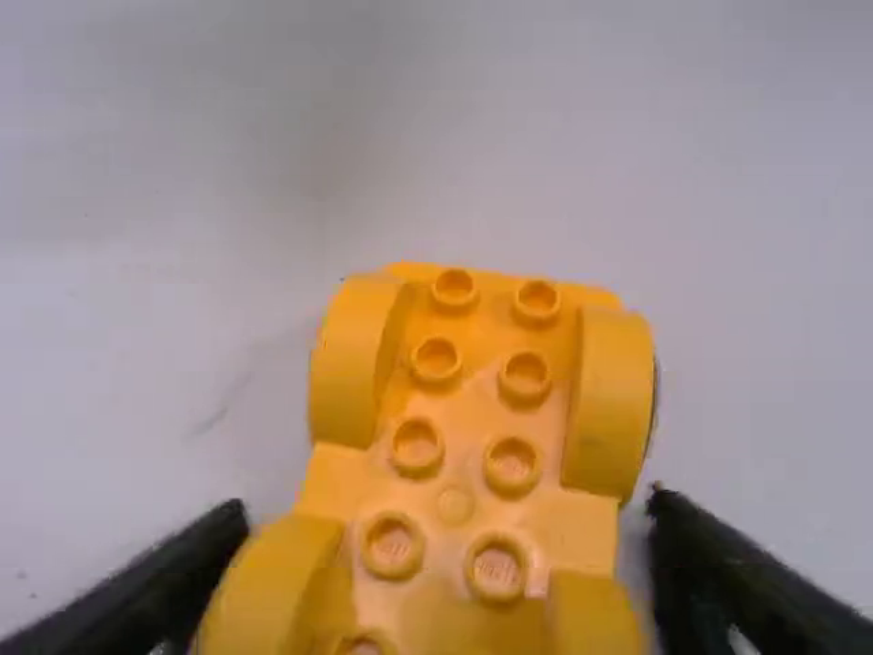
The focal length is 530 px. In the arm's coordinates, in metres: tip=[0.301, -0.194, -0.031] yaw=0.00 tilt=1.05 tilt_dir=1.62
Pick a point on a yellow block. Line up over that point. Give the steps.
Yellow block: at (480, 399)
Where the gripper would land: (450, 526)
Offset right in the image: about 0.007 m
Offset up in the image: about 0.017 m
Image right, in the arm's axes = (cos(yaw), sin(yaw)) = (cos(0.00), sin(0.00)) = (1.000, 0.000)
Image up, in the arm's axes = (-sin(yaw), cos(yaw)) = (0.000, 1.000)
Move = offset right * image right + offset up * image up = 0.007 * (1.000, 0.000) + 0.017 * (0.000, 1.000) = (0.007, 0.017) m
New position = tip + move = (0.301, -0.194) + (0.007, 0.017) = (0.308, -0.177) m
Length of the move = sqrt(0.007^2 + 0.017^2) = 0.018 m
Lined up to begin with (within 0.02 m)? 0.018 < 0.02, so yes
